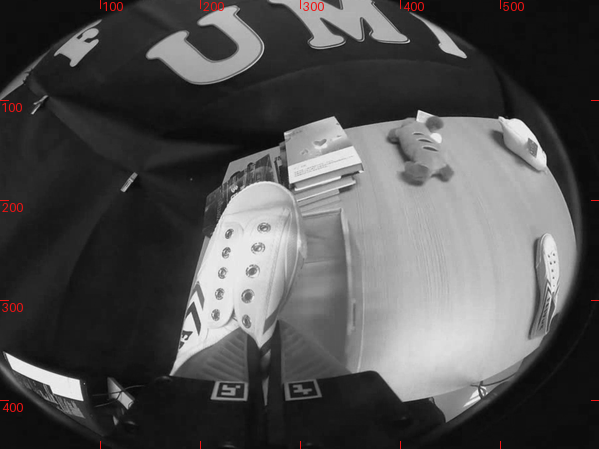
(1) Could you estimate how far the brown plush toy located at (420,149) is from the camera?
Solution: The camera is 16.3 in from the brown plush toy located at (420,149).
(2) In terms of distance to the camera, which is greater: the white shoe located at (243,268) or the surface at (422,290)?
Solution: That's the surface at (422,290).
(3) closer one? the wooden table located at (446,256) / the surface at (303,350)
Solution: The surface at (303,350) sits closer.
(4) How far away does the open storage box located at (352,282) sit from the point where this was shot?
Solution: It's roughly 8.7 in from the lens.
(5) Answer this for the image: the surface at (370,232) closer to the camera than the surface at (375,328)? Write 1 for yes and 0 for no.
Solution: 0
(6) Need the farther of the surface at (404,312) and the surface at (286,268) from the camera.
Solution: The surface at (404,312).
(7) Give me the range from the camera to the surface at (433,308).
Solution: 11.5 in, roughly.
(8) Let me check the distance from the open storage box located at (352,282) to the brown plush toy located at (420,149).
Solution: Best guess: 15.7 in.
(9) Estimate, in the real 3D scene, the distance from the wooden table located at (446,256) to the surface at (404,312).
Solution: Straight line: 5.6 in.
